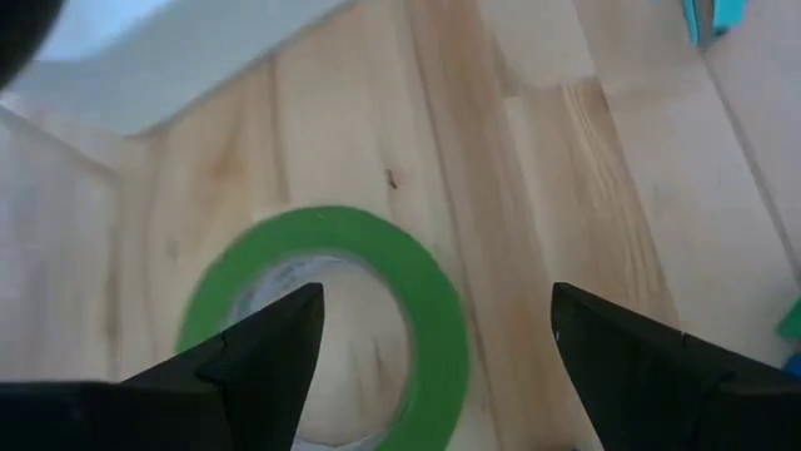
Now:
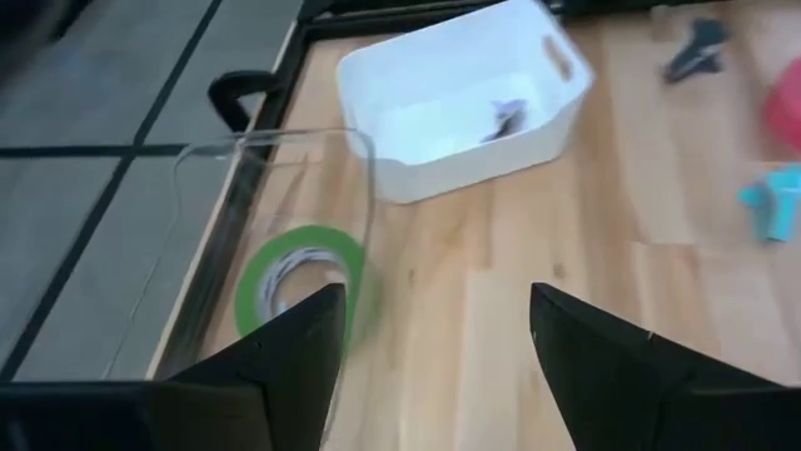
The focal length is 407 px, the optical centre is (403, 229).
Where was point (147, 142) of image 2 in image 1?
out of view
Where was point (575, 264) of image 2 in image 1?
[416, 162]
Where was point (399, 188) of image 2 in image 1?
[99, 106]
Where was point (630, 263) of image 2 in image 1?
[501, 134]
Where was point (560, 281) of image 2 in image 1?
[397, 192]
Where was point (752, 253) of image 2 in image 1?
[686, 66]
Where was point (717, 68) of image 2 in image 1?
out of view
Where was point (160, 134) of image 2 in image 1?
out of view
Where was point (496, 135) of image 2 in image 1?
out of view
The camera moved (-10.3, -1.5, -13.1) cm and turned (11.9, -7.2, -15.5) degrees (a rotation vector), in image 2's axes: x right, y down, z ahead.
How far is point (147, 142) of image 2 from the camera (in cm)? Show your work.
Match in image 1: out of view, so can't triangulate
Estimated depth: about 182.6 cm
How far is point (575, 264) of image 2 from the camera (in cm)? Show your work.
Match in image 1: (416, 162)
Lens distortion: small
With the camera's turn undone = (416, 162) rotated by (-11.9, 7.2, 15.5) degrees = (473, 259)
Disparity in x = 473 - 575 = -102 px
Pixels from centre = 473 - 403 = 70 px
Depth = (focal length * move right - pixels from centre * move ahead) / disparity = (407 * (-10.3) - 70 * (-13.1)) / (-102) = (-4192.1 - (-917)) / (-102) = -3275.1 / (-102) = 32.1 cm
